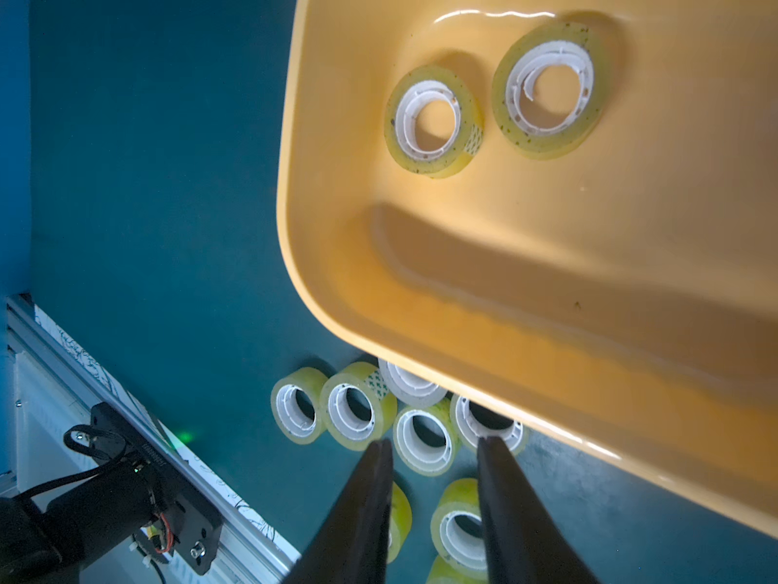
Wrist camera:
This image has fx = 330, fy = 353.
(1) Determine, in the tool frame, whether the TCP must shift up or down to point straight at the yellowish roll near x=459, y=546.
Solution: Down.
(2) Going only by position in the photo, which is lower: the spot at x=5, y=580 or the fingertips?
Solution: The spot at x=5, y=580.
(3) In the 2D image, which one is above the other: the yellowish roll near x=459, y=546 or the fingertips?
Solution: The fingertips.
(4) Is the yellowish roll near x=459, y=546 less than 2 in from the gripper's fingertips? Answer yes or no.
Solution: No.
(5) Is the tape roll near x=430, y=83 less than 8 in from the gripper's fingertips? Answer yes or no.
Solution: Yes.
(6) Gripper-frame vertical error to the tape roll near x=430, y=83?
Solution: 3.8 in up.
